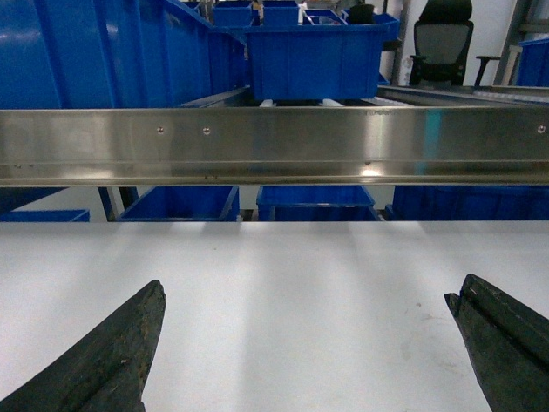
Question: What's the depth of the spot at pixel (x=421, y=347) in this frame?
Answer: about 13.2 inches

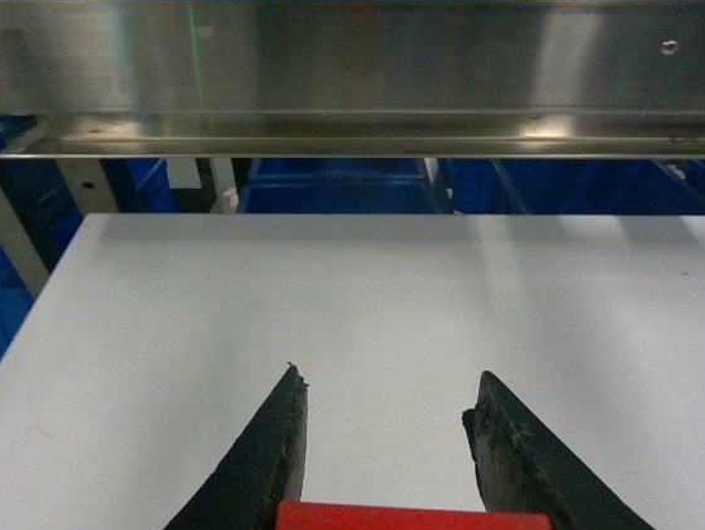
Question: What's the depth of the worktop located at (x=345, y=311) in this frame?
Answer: about 14.1 inches

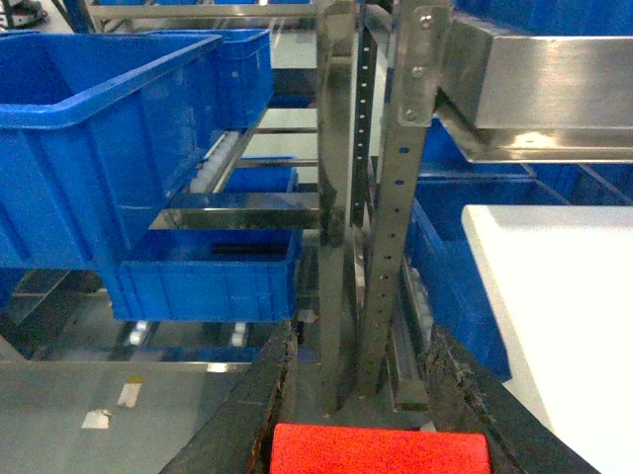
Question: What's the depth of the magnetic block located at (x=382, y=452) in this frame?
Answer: about 2.5 inches

